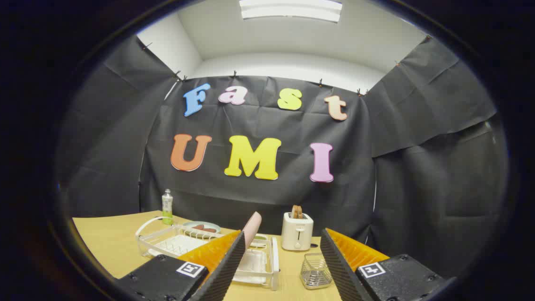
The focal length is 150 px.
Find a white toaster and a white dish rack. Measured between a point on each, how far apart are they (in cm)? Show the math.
White toaster: at (296, 231), depth ≈ 57.8 cm
White dish rack: at (261, 263), depth ≈ 39.5 cm
Offset across the image ≈ 13.3 cm
Depth offset = 57.8 - 39.5 = 18.3 cm
Distance = sqrt(offset across the image^2 + depth offset^2) = sqrt(13.3^2 + 18.3^2) = 22.6 cm
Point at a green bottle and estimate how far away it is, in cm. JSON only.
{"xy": [167, 207], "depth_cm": 55.4}
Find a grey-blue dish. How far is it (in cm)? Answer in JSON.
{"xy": [200, 227], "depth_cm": 65.5}
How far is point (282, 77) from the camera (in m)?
1.071
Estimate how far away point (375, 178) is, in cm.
100.3
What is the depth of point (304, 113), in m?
1.079
